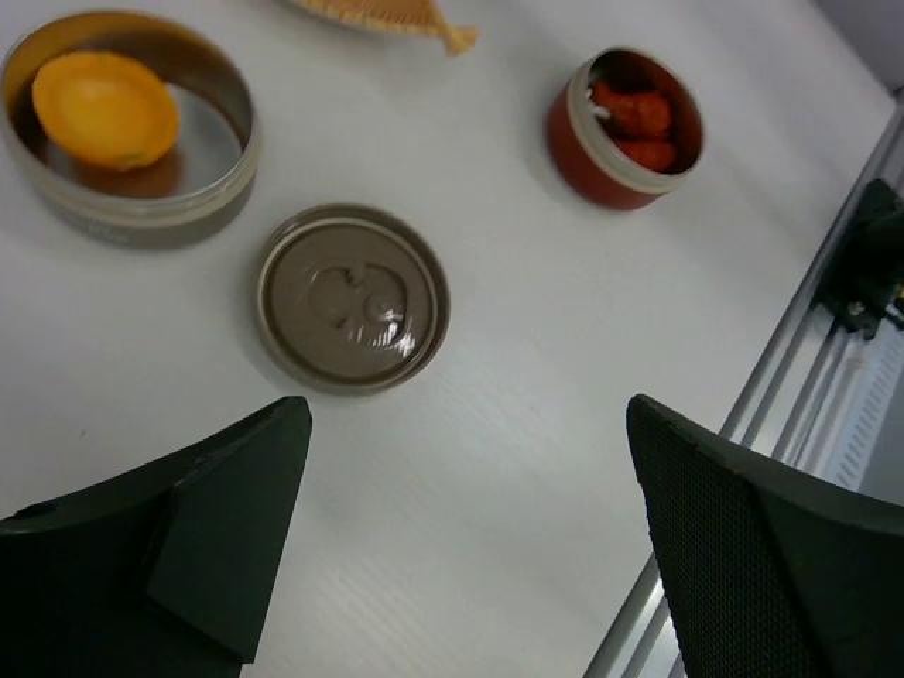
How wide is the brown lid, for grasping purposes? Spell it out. Eleven centimetres.
